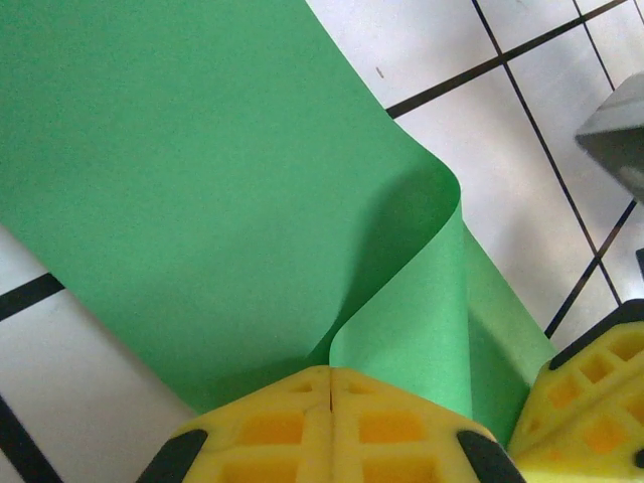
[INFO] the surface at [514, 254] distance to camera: 14.9 centimeters
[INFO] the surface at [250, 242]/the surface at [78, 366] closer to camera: the surface at [78, 366]
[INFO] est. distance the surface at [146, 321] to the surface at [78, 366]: 1.4 centimeters
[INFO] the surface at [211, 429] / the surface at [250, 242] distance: 4.3 centimeters
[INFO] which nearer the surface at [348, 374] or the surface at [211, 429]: the surface at [211, 429]
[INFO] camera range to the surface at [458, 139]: 14.4 centimeters
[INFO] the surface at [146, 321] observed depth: 8.0 centimeters
